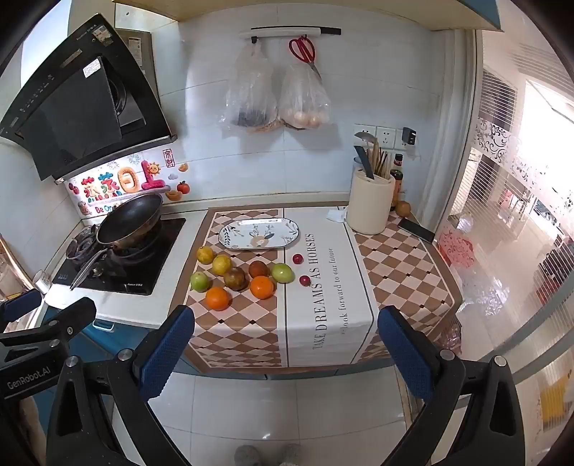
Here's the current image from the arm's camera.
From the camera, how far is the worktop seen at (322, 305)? 56.1 centimetres.
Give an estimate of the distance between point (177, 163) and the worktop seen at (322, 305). 76.5 centimetres.
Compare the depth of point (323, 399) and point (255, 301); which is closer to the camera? Point (255, 301).
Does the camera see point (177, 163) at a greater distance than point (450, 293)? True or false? True.
